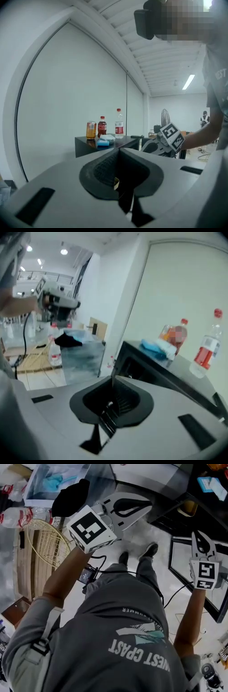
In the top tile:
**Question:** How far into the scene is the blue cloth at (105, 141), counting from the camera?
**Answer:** around 34.5 cm

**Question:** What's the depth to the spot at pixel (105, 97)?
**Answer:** around 110.3 cm

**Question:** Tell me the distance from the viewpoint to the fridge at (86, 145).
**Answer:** around 35.0 cm

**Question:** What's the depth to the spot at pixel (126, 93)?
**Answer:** around 166.7 cm

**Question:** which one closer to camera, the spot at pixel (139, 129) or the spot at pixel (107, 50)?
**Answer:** the spot at pixel (107, 50)

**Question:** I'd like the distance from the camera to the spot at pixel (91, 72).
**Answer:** around 89.2 cm

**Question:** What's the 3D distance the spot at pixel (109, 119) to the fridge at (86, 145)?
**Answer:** around 80.7 cm

